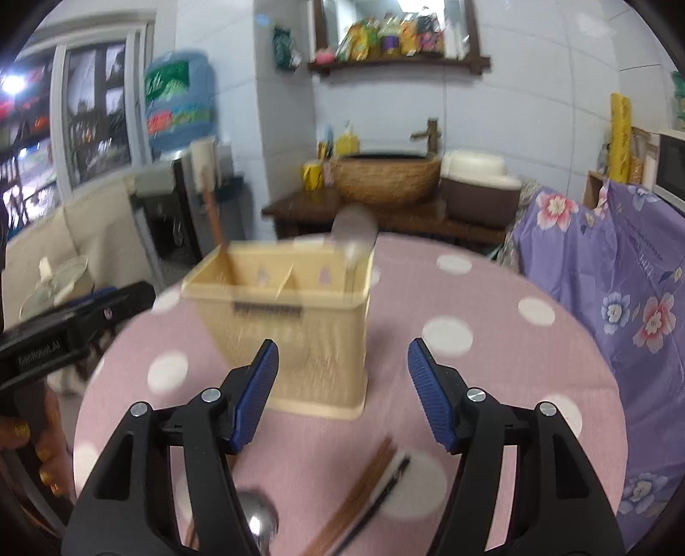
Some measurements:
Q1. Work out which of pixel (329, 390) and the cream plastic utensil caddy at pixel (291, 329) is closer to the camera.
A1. The cream plastic utensil caddy at pixel (291, 329)

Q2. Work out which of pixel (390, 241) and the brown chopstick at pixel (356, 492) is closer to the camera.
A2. The brown chopstick at pixel (356, 492)

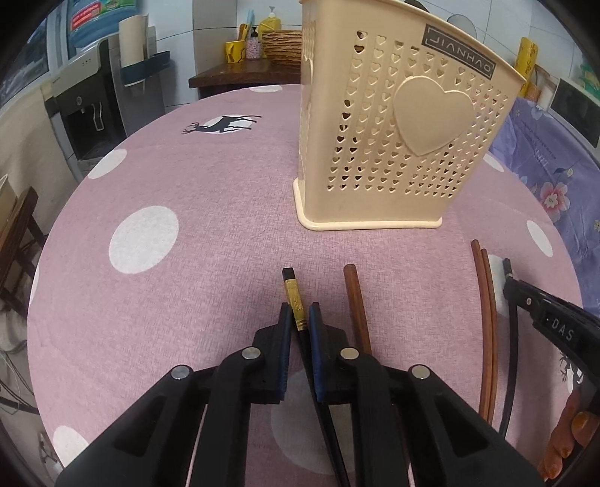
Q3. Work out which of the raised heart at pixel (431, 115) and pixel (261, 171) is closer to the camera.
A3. The raised heart at pixel (431, 115)

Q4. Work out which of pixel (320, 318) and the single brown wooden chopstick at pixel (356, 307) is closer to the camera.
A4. Pixel (320, 318)

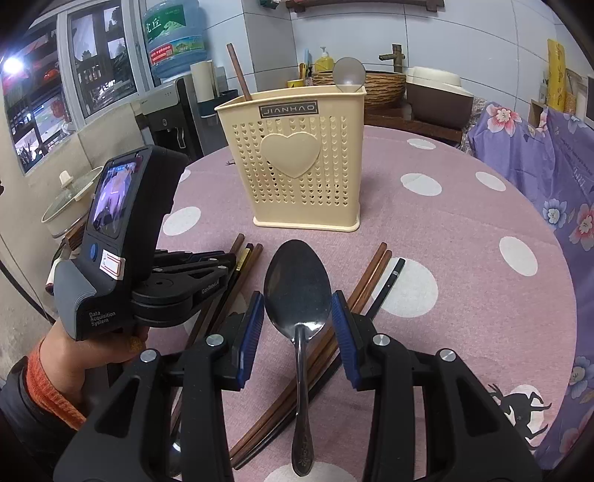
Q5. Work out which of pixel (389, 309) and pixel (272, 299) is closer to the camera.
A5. Pixel (272, 299)

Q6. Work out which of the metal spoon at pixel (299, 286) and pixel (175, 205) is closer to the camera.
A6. The metal spoon at pixel (299, 286)

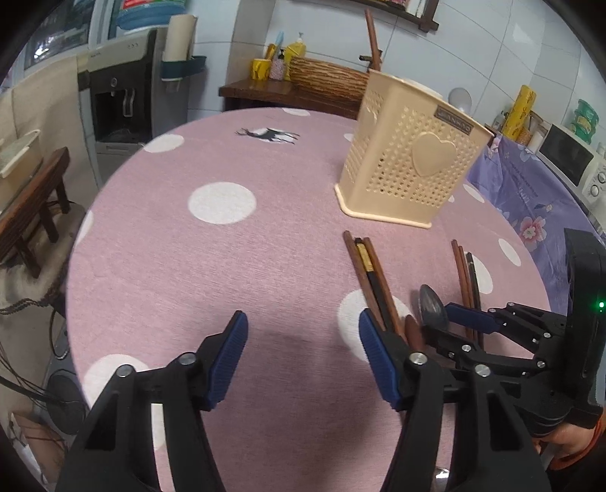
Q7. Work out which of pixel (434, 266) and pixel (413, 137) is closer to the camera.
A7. Pixel (413, 137)

